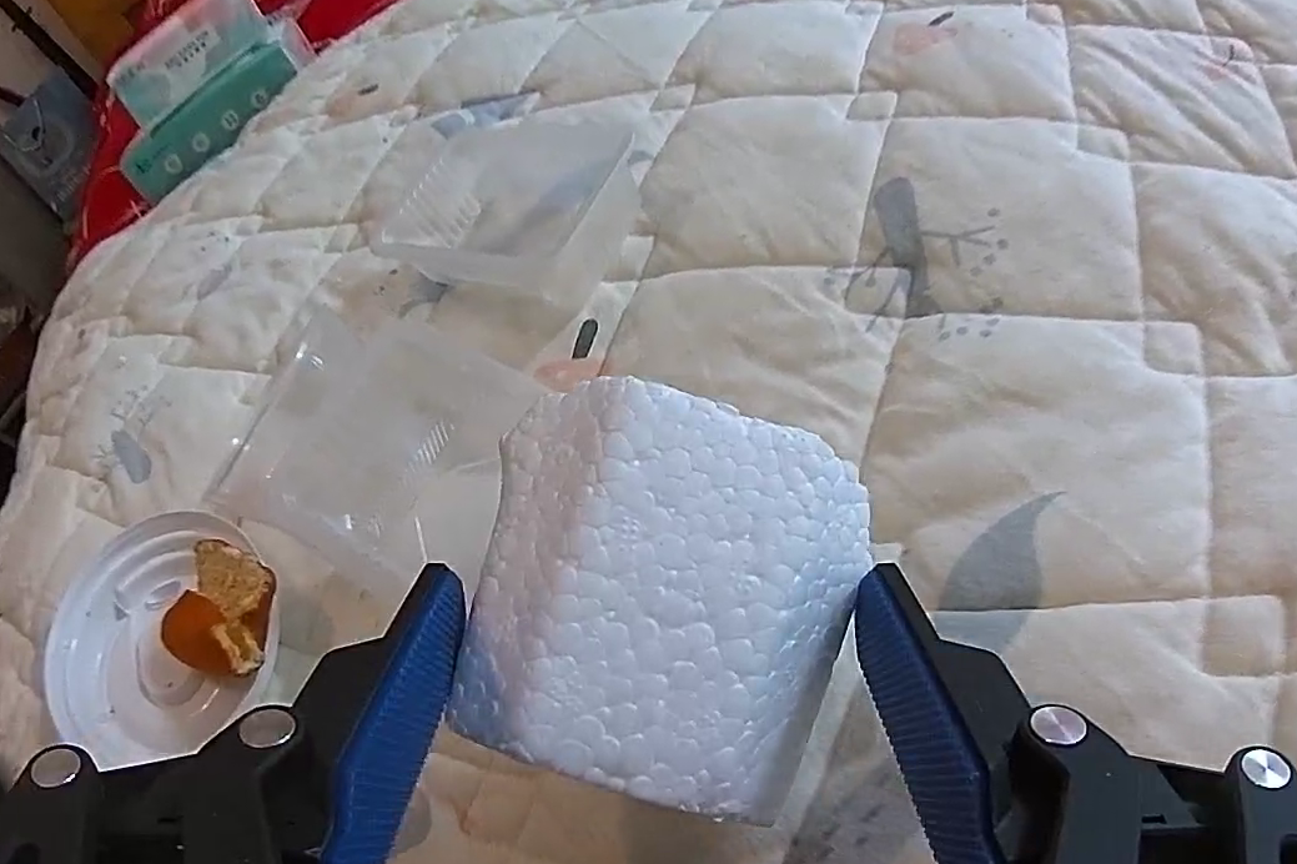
d(the lid at pixel (121, 657), the clamshell at pixel (433, 361))	16 centimetres
the white styrofoam block at pixel (657, 594) grasp width	6 centimetres
nearest to cam (the white styrofoam block at pixel (657, 594)|the peel at pixel (217, 626))	the white styrofoam block
